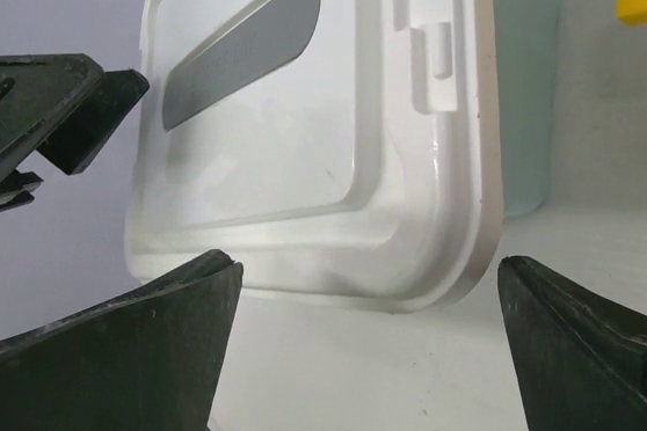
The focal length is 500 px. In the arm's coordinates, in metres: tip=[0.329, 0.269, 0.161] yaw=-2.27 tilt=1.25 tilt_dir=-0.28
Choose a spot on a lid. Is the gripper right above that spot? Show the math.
Lid: at (319, 168)
Where the gripper would land: (369, 263)
Gap right in the image ≈ -0.028 m
Gap up in the image ≈ 0.034 m
Image right, in the arm's axes = (cos(yaw), sin(yaw)) = (cos(-2.27), sin(-2.27)) = (-0.644, -0.765)
Image up, in the arm's axes = (-sin(yaw), cos(yaw)) = (0.765, -0.644)
Move = gap right × image right + gap up × image up = -0.028 × (-0.644, -0.765) + 0.034 × (0.765, -0.644) = (0.044, 0.000) m
Goal = tip + move = (0.329, 0.269) + (0.044, 0.000) = (0.373, 0.269) m
Distance to move = √(0.044² + 0.000²) = 0.044 m
Lined up (within 0.02 m)? 0.044 ≥ 0.02, so no
